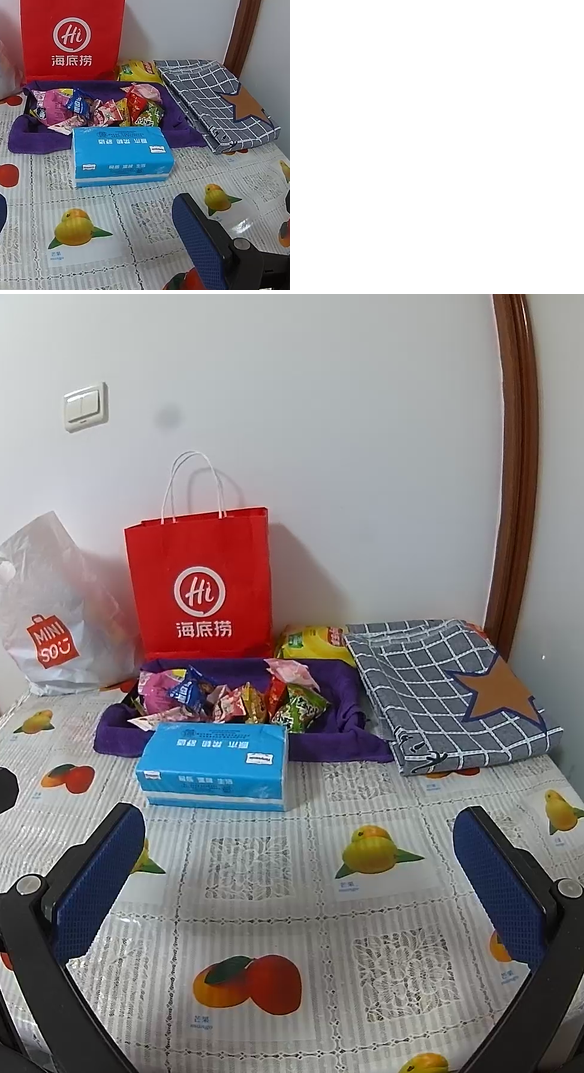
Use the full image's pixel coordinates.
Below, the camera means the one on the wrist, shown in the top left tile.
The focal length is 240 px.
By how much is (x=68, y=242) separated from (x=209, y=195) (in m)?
0.249

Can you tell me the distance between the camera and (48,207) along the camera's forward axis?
317 millimetres

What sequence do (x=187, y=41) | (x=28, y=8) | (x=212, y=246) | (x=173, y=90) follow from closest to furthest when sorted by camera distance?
(x=212, y=246)
(x=28, y=8)
(x=173, y=90)
(x=187, y=41)

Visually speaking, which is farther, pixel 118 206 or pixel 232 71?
pixel 232 71

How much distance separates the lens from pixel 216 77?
26.61 inches

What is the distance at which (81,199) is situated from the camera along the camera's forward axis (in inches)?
13.46

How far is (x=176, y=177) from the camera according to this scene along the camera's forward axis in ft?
1.380

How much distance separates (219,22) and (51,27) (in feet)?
1.832

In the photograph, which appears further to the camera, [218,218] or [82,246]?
[218,218]

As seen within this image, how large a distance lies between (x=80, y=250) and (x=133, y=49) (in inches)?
22.65

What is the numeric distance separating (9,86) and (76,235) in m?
0.399

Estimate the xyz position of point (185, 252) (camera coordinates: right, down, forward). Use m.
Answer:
(0.065, 0.152, 0.309)

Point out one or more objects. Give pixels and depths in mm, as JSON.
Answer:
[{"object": "folded checked cloth", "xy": [213, 99], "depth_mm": 624}, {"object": "wrapped snacks", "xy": [99, 112], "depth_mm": 462}, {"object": "blue tissue pack", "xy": [121, 155], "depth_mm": 350}, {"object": "red paper bag", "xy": [73, 34], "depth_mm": 465}, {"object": "table", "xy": [25, 168], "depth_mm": 357}, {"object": "yellow snack bag", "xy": [138, 69], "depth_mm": 631}]

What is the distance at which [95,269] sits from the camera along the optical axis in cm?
26.4

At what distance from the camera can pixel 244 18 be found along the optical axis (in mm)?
676

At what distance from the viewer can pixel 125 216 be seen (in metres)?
0.338

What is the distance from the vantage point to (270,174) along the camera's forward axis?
47.6 cm

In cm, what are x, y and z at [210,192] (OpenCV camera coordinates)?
(12.1, 8.5, 41.0)
